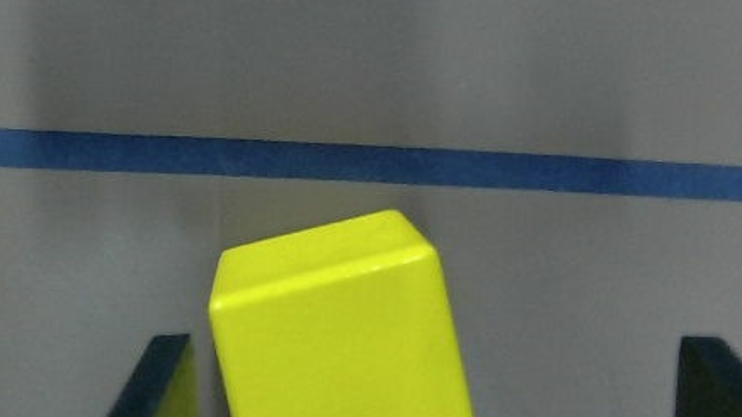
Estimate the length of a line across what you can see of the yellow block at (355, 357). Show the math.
Actual size ≈ 4.9 cm
Edge pixels: (225, 388), (457, 334)
Apparent size = √((457 − 225)² + (388 − 334)²) = 238 px
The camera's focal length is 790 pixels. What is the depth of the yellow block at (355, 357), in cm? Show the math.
Depth = focal length × actual size / apparent size = 790 × 4.9 / 238 = 16.3 cm
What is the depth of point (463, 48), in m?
0.212
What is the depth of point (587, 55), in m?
0.215
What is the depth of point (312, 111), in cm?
20.8
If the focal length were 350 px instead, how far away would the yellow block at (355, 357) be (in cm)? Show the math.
Depth = focal length × actual size / apparent size = 350 × 4.9 / 238 = 7.2 cm
